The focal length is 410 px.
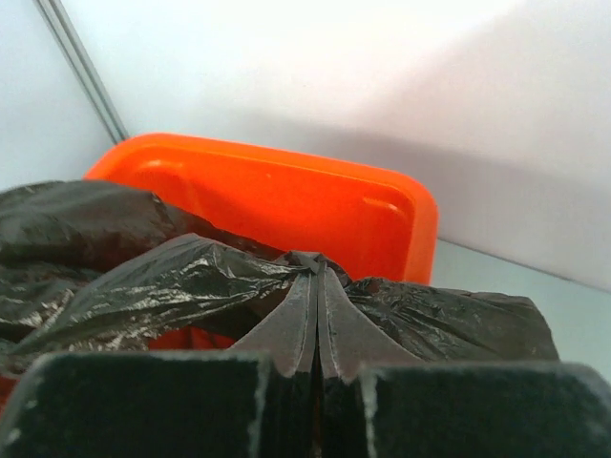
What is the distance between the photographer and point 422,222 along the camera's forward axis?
0.304 m

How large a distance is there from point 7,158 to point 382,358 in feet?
3.107

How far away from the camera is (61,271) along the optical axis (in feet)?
0.912

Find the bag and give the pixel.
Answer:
(104, 277)

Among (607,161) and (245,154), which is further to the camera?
(607,161)

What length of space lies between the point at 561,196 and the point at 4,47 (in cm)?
95.5

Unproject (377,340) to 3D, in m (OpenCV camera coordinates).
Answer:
(0.015, 0.023, 0.084)

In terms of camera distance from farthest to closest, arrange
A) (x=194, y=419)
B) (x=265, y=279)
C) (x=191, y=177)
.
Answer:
(x=191, y=177), (x=265, y=279), (x=194, y=419)

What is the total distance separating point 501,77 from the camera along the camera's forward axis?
0.501m

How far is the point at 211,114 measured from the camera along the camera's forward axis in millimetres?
801

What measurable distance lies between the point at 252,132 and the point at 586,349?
2.196 feet

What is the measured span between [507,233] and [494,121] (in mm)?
216

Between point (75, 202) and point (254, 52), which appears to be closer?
point (75, 202)

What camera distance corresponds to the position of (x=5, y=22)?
727mm

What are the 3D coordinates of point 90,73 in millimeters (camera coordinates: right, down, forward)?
(-450, -324, 871)

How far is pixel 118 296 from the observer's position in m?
0.180

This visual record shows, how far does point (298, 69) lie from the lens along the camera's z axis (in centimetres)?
63.2

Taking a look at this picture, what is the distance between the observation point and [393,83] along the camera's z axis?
57.5cm
